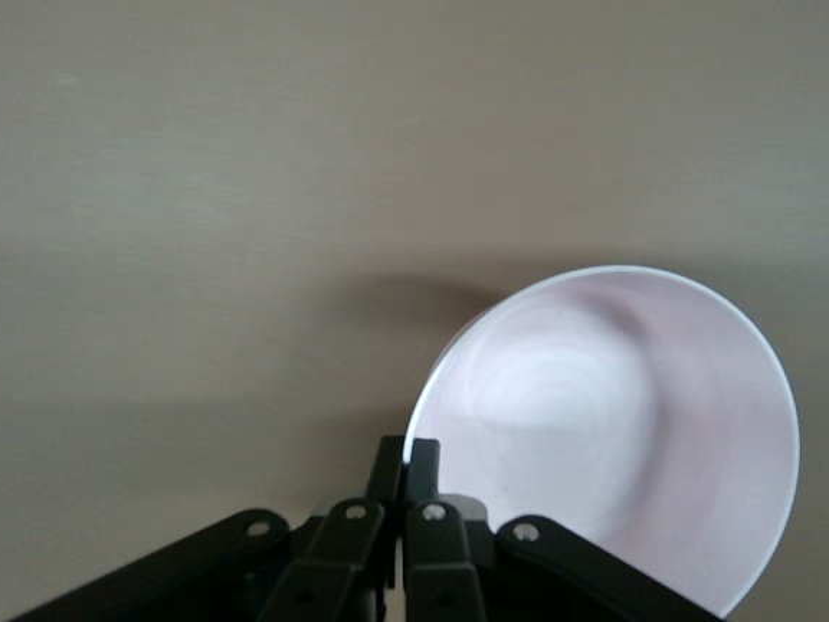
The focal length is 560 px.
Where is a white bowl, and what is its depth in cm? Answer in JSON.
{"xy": [613, 402], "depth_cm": 18.9}
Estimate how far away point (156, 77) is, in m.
0.214
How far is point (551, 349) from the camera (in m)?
0.187
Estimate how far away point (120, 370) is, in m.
0.222
